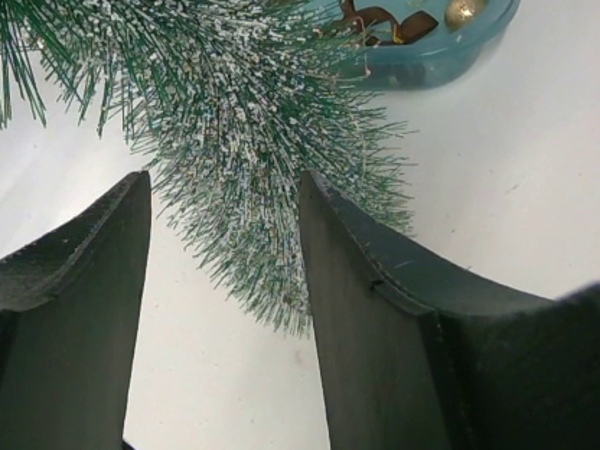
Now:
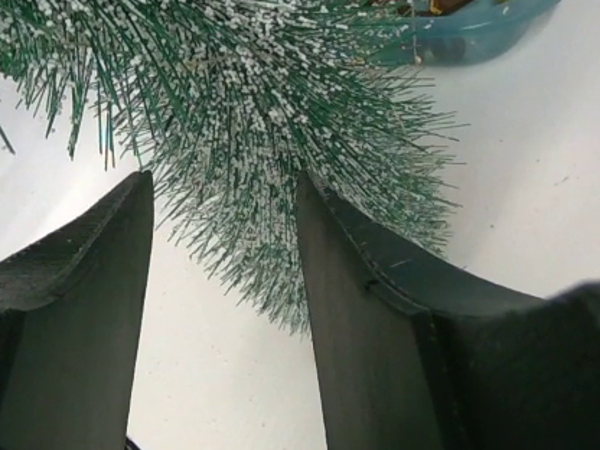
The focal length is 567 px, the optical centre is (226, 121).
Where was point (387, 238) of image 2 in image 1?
on the gripper
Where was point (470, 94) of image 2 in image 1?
[431, 114]
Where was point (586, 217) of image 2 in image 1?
[534, 218]
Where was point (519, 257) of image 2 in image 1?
[478, 257]
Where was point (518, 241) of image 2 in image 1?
[476, 243]
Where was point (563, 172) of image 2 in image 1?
[513, 180]
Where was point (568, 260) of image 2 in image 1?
[520, 257]
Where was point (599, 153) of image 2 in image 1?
[543, 162]
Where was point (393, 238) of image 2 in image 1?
on the gripper
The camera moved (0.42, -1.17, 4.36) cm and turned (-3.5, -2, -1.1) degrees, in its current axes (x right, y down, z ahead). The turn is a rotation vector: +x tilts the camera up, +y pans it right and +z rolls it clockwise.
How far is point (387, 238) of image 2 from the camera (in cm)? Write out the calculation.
Same point in image 1: it moves with the camera, so can't triangulate
Depth ≈ 9.6 cm
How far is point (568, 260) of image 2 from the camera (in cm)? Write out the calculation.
Same point in image 1: (520, 257)
Lens distortion: small
Corrected for the turn = (520, 257) rotated by (3.5, 2, 1.1) degrees = (539, 229)
Parallax in y = 229 - 260 = -31 px
Pixels from centre = 229 - 121 = 108 px
Depth = (focal length × move down - pixels from centre × move ahead) / parallax = (567 × (-1.17) - 108 × 4.36) / (-31) = (-663.39 - 470.88) / (-31) = -1134.27 / (-31) = 36.6 cm
